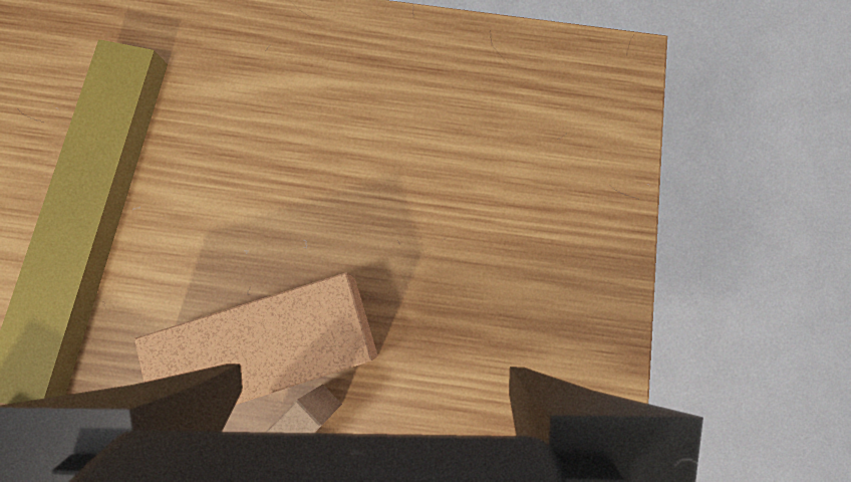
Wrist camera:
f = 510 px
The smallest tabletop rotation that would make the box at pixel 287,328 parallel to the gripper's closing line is 18°.
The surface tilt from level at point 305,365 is 0°.
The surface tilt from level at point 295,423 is 0°.
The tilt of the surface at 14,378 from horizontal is 0°.
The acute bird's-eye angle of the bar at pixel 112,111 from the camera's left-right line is 79°.
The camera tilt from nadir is 10°.
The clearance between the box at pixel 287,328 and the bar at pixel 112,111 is 4 centimeters.
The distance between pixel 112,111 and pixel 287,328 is 15 centimeters.
